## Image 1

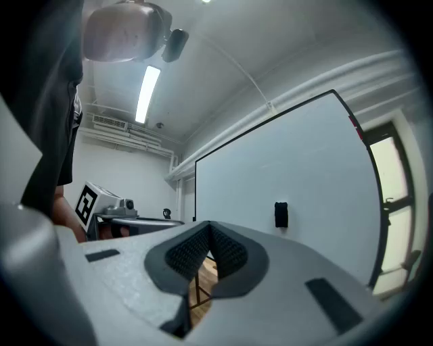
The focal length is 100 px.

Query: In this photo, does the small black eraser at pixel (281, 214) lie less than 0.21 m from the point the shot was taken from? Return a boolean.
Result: False
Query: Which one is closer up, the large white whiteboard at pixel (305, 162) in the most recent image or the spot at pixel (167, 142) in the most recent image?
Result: The large white whiteboard at pixel (305, 162) in the most recent image.
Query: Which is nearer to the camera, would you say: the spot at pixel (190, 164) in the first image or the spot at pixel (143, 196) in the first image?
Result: The spot at pixel (190, 164) in the first image.
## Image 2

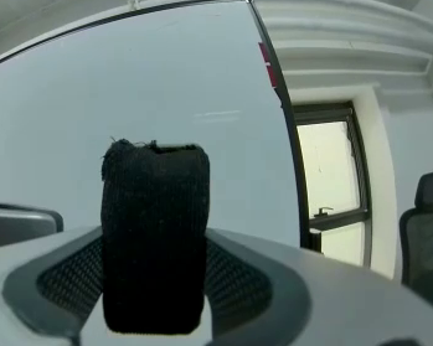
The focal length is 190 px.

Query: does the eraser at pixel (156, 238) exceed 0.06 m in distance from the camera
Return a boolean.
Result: True
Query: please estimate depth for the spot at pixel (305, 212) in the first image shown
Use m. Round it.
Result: About 0.4 m.
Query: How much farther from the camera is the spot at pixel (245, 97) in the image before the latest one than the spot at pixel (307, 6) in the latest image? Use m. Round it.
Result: 0.8 m.
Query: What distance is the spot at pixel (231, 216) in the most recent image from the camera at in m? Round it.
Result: About 0.4 m.
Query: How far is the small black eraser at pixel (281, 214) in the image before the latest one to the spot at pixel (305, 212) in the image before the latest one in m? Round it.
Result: About 0.1 m.
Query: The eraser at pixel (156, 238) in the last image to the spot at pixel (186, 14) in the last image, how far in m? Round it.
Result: About 0.6 m.
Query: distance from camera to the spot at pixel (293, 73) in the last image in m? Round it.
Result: About 1.3 m.
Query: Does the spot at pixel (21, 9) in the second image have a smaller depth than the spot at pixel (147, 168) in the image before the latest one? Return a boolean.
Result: True
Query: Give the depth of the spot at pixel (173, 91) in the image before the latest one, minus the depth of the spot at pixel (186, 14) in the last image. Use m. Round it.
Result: 1.3 m.
